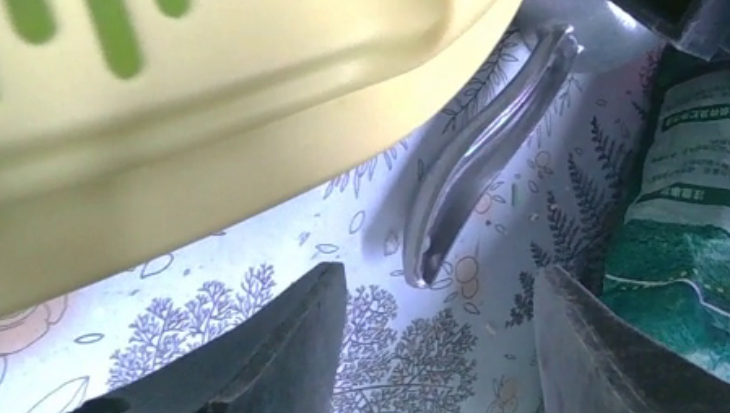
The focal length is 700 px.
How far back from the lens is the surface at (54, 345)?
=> 16.7 cm
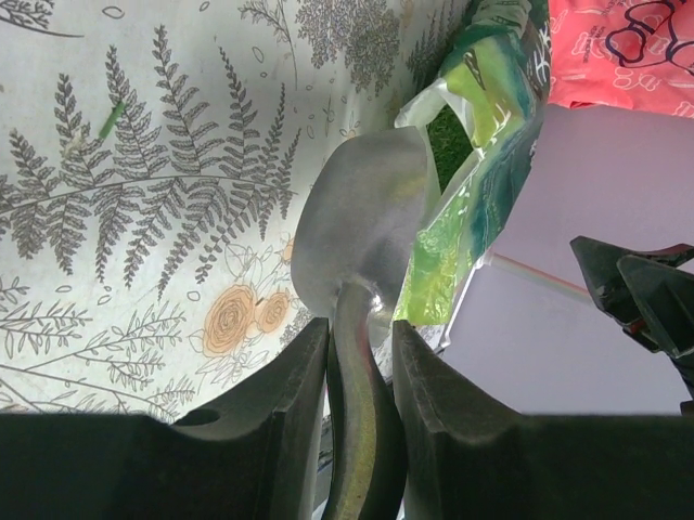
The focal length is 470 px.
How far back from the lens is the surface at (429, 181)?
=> 16.8 cm
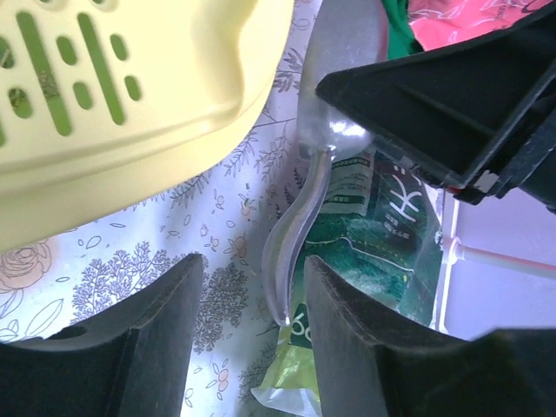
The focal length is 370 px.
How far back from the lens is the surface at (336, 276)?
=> 11.7 cm
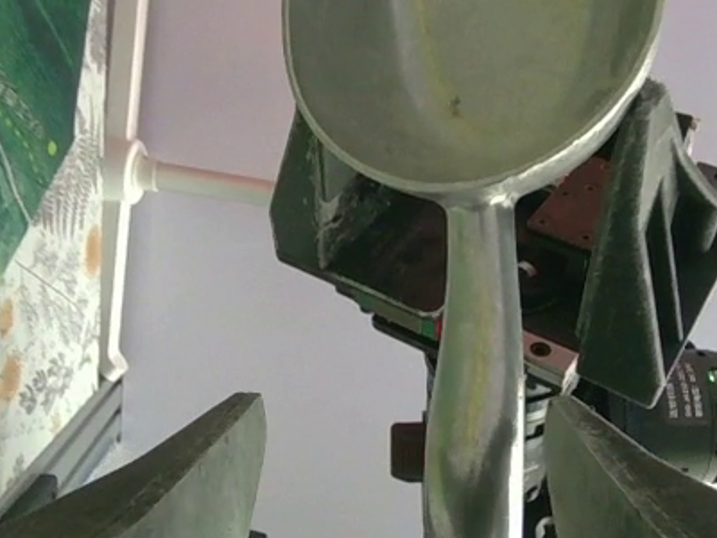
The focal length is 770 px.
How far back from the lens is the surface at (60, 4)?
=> 27.1 cm
